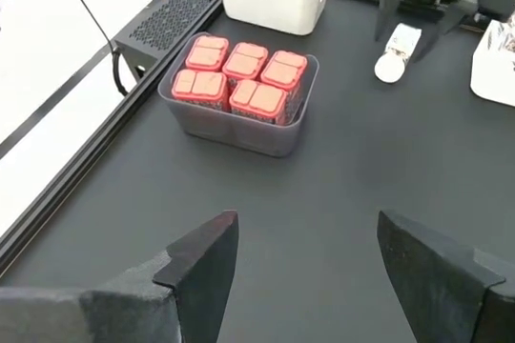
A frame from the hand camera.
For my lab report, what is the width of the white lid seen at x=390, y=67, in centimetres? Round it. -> 5 centimetres.
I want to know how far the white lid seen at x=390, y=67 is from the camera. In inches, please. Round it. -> 20 inches.
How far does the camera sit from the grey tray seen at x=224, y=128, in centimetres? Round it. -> 42 centimetres.
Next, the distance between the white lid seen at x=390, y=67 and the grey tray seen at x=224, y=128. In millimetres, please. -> 299 millimetres.
